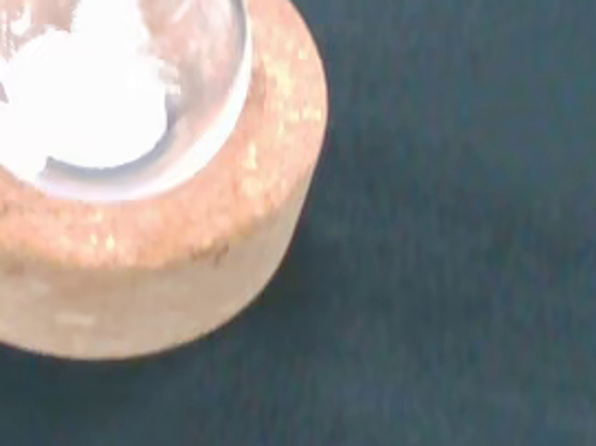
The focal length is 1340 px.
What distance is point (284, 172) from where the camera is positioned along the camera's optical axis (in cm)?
22.0

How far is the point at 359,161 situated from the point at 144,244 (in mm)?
67

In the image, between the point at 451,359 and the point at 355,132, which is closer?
the point at 451,359

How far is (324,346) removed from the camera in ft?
0.778

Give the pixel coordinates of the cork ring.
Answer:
[86, 198]

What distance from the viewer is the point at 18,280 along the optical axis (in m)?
0.208

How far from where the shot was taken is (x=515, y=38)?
0.948 feet

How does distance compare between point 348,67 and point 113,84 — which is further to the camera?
point 348,67

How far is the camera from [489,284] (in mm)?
252

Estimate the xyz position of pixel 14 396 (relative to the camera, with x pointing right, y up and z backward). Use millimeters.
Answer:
(-47, -29, -219)

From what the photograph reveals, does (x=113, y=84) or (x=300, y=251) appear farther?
(x=300, y=251)

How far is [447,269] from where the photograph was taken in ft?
0.827

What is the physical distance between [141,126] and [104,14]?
0.019m

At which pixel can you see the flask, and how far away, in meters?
(95, 42), 0.206 meters

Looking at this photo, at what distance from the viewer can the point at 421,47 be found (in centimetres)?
28.2

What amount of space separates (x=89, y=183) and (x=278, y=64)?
1.67 inches

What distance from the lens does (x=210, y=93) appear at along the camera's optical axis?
21.7 cm

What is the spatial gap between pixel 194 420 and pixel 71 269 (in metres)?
0.037

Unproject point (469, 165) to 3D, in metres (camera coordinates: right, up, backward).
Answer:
(0.033, 0.011, -0.267)
